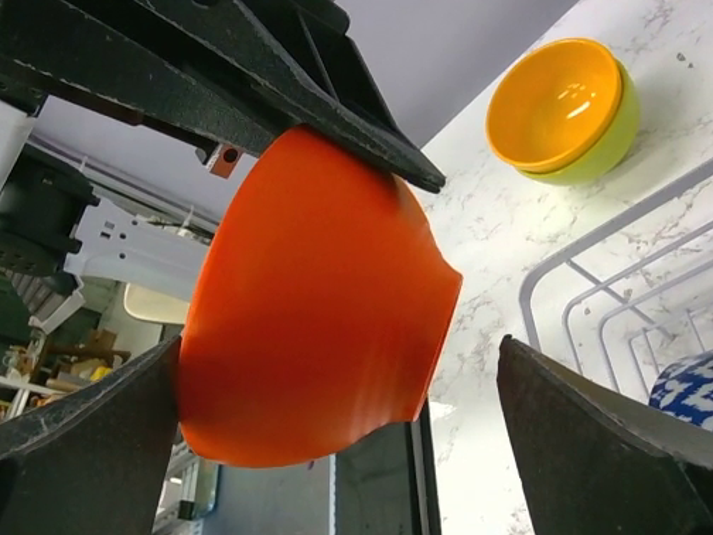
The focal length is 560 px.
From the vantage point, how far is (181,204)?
2.860 feet

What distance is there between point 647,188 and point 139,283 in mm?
433

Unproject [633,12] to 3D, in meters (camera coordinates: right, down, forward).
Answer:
(0.257, -0.237, 0.517)

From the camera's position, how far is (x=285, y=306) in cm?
13.4

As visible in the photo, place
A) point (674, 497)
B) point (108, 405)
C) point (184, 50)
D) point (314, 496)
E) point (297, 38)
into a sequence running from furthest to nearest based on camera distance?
point (314, 496) → point (297, 38) → point (184, 50) → point (108, 405) → point (674, 497)

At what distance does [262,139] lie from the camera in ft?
0.511

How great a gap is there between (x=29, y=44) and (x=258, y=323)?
0.095m

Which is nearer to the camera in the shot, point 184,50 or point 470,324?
point 184,50

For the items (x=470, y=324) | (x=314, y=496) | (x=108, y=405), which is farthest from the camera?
(x=314, y=496)

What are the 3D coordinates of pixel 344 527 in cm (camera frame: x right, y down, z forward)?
(-1.3, 26.9, 56.7)

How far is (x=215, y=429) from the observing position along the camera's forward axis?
5.46 inches

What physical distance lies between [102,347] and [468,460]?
5.478 meters

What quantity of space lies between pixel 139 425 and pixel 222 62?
9.9 cm

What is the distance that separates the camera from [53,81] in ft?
0.517

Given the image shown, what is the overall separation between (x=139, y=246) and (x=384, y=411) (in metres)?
0.404

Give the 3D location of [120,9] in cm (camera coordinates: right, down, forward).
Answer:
(-6.3, -6.9, 14.6)

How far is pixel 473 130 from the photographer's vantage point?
65.5 cm

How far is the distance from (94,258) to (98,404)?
418 millimetres

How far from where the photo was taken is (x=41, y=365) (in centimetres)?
483.5

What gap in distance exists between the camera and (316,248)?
0.453 ft

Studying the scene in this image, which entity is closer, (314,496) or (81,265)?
(81,265)

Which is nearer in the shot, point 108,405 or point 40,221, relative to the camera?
point 108,405

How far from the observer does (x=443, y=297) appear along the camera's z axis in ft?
0.510
